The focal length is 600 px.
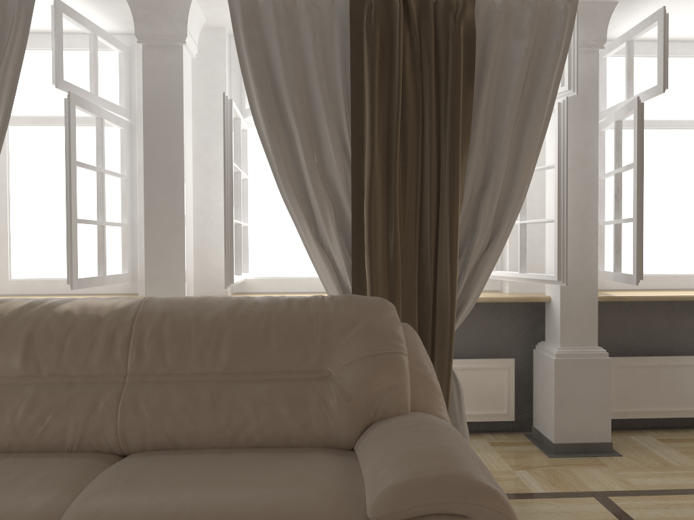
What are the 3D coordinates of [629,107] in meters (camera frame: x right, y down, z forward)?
(1.42, -0.77, 3.01)

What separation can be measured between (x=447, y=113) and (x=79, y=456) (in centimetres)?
194

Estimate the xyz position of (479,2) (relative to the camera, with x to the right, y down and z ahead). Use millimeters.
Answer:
(594, -1156, 2695)

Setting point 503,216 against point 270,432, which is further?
point 503,216

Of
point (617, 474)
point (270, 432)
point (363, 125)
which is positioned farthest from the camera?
point (617, 474)

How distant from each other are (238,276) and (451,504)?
1.90 meters

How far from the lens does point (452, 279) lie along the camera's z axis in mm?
2596

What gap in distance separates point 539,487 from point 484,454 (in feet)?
1.48

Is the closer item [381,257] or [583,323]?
[381,257]

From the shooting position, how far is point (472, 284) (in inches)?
107

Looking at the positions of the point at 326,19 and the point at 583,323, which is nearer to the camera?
the point at 326,19

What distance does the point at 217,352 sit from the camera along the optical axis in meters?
1.91

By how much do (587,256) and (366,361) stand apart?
1734mm

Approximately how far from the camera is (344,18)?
2673mm

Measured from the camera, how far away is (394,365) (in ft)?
6.26

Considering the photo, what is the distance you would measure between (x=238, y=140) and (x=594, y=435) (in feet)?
7.84

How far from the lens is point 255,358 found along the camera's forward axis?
1.92m

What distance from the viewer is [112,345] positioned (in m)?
1.91

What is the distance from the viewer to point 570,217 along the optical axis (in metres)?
3.11

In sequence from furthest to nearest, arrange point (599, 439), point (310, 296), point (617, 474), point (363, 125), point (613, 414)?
1. point (613, 414)
2. point (599, 439)
3. point (617, 474)
4. point (363, 125)
5. point (310, 296)

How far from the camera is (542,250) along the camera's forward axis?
11.4 ft

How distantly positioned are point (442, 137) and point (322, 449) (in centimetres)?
146

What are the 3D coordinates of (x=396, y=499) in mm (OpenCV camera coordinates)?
(111, 541, 1358)
